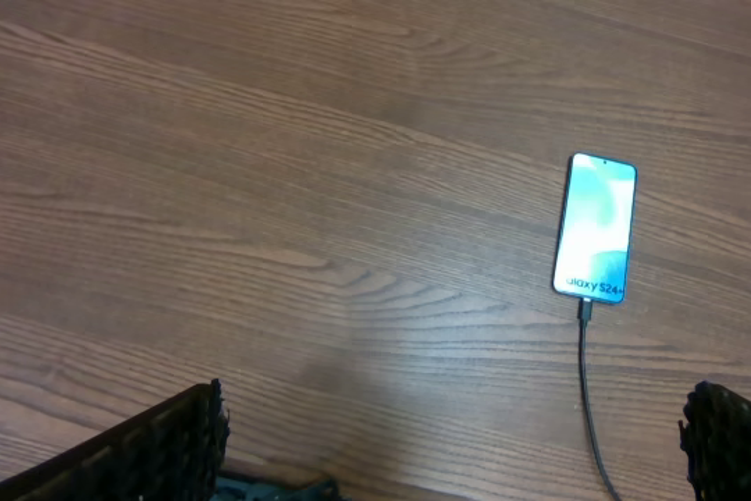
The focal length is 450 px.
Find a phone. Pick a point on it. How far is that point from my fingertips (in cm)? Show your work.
Where the fingertips would meet: at (437, 411), depth ~ 9.5 cm
Phone: at (600, 192), depth ~ 48.6 cm
Ahead = object depth - fingertip depth = 48.6 - 9.5 = 39.1 cm
Right of the fingertips ~ 17.1 cm
Down from the fingertips ~ -9.6 cm
Total distance = sqrt(ahead**2 + right**2 + down**2) = sqrt(39.1**2 + 17.1**2 + (-9.6)**2) = 43.7 cm
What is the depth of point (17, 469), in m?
0.382
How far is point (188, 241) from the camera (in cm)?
43.7
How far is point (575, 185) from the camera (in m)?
0.485
